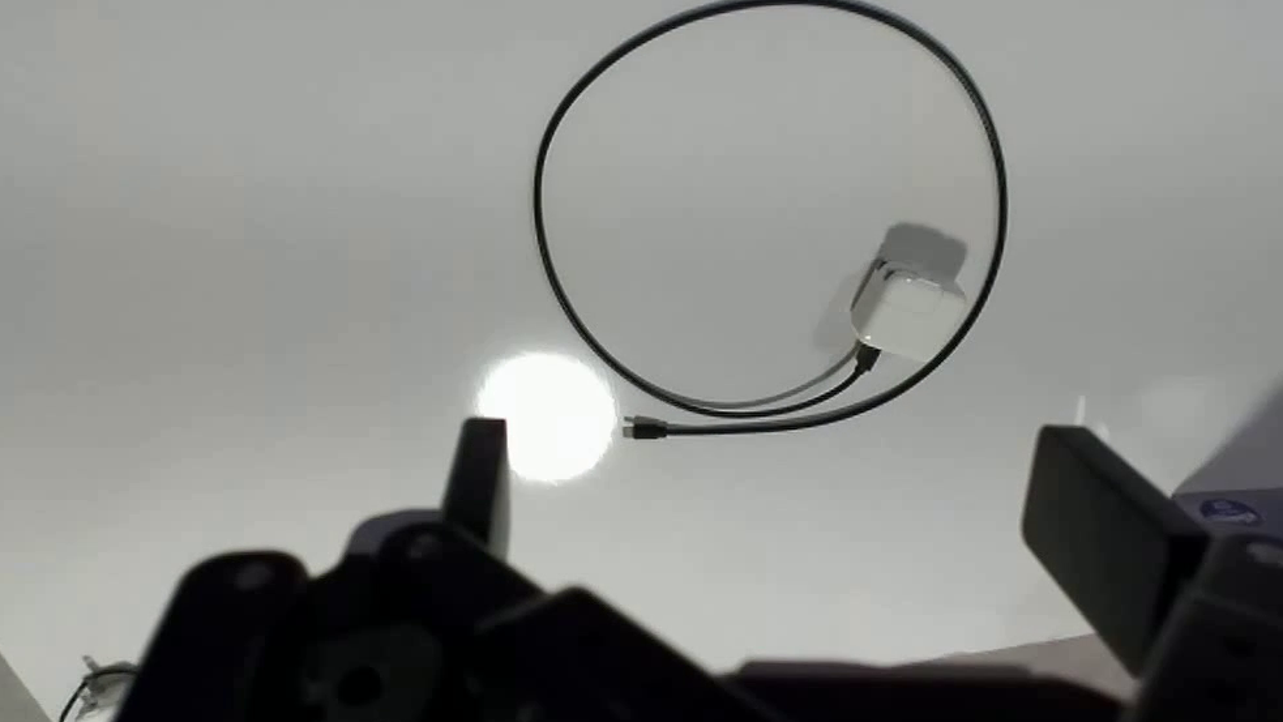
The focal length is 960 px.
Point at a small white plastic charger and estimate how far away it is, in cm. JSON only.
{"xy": [909, 302], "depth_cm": 50.5}
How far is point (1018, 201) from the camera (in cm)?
51.0
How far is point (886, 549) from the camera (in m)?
0.629
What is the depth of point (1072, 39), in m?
0.468
